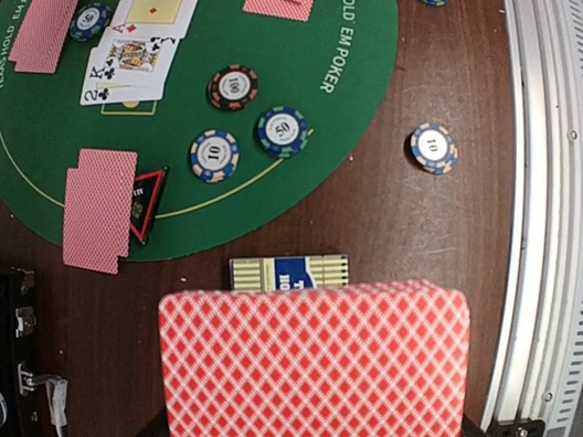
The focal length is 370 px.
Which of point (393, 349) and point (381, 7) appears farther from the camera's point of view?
point (381, 7)

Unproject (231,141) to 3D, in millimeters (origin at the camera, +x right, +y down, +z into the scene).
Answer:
(-49, -62, 296)

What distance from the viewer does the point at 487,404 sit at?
292mm

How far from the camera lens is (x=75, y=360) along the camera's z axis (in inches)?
11.67

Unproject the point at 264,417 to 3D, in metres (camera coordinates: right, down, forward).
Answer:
(-0.006, 0.040, 0.068)

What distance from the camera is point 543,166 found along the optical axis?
30.6cm

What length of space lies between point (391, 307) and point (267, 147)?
0.796ft

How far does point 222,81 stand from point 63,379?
319 millimetres

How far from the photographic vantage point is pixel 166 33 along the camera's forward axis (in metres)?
0.313

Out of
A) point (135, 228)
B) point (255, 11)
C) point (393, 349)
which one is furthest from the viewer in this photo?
point (255, 11)

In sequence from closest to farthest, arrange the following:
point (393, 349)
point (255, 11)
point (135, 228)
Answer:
point (393, 349) → point (135, 228) → point (255, 11)

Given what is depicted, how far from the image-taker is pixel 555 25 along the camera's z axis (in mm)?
316

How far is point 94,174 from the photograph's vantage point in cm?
29.3

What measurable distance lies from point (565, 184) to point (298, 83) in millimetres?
283

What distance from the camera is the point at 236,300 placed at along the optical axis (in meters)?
0.071

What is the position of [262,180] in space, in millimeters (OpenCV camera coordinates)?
(-24, -31, 304)

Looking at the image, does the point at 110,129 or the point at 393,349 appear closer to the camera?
the point at 393,349

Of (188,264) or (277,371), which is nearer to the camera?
(277,371)

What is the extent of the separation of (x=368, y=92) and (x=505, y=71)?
153 millimetres

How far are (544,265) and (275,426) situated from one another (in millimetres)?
342

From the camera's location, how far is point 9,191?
0.998ft

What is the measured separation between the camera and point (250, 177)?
0.999 feet

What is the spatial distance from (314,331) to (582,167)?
1.274 ft
